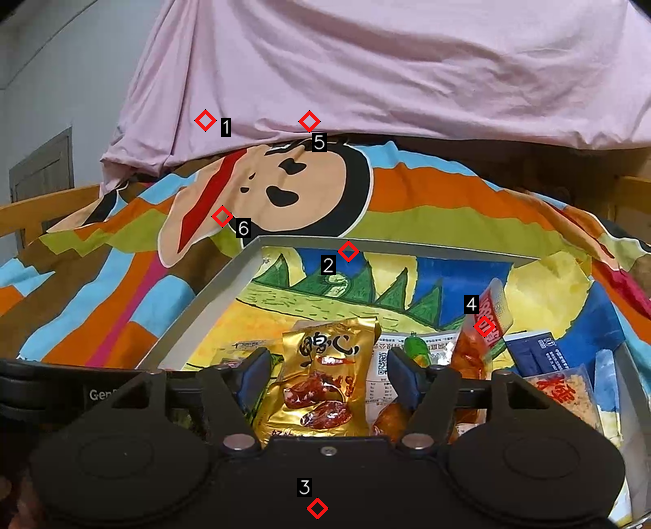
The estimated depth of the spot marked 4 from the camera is 135 millimetres.
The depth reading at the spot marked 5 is 477 millimetres.
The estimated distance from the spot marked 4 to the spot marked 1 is 695 millimetres.
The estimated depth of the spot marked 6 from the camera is 348 millimetres.
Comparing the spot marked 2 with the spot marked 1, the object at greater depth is the spot marked 1.
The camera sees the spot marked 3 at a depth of 39 millimetres.
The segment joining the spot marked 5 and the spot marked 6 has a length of 255 millimetres.
